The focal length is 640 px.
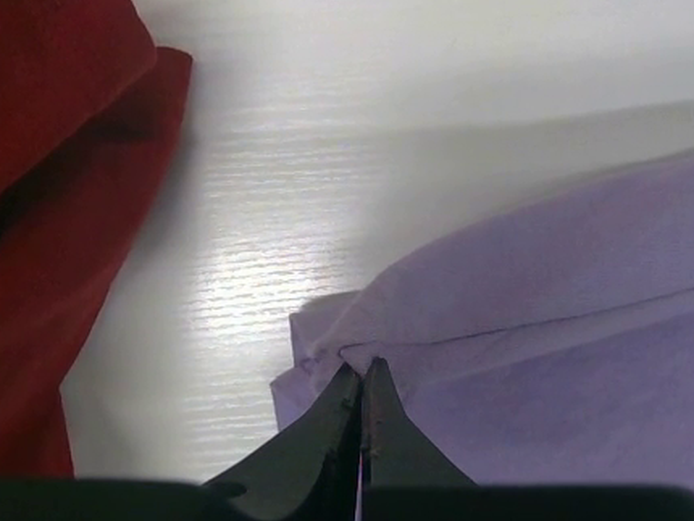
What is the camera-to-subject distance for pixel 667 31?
227 millimetres

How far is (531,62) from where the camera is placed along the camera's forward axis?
0.233 meters

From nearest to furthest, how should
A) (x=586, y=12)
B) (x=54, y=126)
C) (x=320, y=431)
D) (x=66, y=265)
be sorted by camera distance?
(x=320, y=431) < (x=54, y=126) < (x=66, y=265) < (x=586, y=12)

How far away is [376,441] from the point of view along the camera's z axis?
93mm

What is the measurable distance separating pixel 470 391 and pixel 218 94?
0.146 metres

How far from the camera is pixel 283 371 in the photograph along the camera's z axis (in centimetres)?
24.9

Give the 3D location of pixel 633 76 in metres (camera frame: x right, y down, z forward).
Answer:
(0.105, -0.068, 0.229)

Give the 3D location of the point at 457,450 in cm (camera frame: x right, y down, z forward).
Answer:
(4.3, 7.4, 24.2)

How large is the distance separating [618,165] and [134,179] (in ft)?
0.566

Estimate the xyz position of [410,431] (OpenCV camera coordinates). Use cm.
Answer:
(1.0, 2.7, 9.7)

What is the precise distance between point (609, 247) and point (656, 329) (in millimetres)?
39

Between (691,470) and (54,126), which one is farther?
(691,470)

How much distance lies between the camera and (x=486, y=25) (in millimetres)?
234

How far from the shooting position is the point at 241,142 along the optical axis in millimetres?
245

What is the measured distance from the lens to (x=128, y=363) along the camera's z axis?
10.04 inches

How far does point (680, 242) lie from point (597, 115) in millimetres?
55

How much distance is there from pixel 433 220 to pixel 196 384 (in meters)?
0.113

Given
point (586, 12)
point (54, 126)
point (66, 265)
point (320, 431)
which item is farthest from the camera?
point (586, 12)

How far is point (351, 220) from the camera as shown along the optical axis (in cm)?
24.3

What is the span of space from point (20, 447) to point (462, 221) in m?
0.170

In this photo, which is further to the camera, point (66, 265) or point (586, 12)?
point (586, 12)

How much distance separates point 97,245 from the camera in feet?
0.670

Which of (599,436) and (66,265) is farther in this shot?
(599,436)
